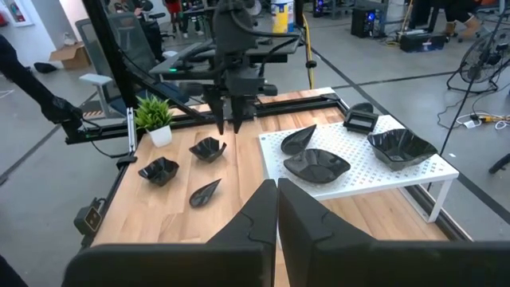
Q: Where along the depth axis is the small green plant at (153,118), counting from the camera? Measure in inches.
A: approx. 31.0in
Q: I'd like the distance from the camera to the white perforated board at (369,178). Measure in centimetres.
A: approx. 44.6cm
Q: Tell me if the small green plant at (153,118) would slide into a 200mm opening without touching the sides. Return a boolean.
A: true
